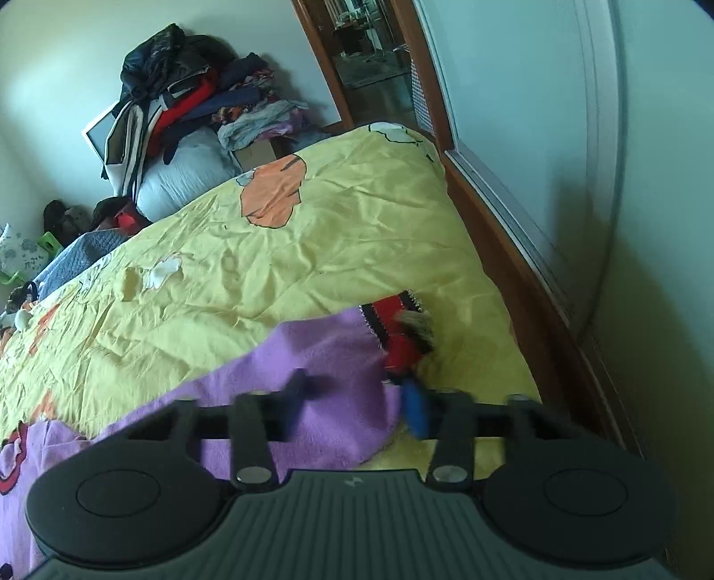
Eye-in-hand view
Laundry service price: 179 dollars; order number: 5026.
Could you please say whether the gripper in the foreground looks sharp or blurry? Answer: The gripper in the foreground looks blurry, especially at its fingertips.
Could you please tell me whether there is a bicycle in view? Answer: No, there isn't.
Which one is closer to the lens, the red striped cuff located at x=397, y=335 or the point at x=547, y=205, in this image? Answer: Comparing how far the red striped cuff located at x=397, y=335 and the point at x=547, y=205 are from the camera, the nearer is the red striped cuff located at x=397, y=335.
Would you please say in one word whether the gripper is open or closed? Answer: Open
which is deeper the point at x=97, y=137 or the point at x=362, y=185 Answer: Of the pair the point at x=97, y=137 and the point at x=362, y=185, the one farther out is the point at x=97, y=137.
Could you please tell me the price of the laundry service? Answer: The laundry service price is 179 dollars.
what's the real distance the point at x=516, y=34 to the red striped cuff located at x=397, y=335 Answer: The estimated distance from the red striped cuff located at x=397, y=335 to the point at x=516, y=34 is 562 mm.
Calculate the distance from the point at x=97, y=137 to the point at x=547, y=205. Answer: A string stretched from the point at x=97, y=137 to the point at x=547, y=205 would measure 2769 mm.
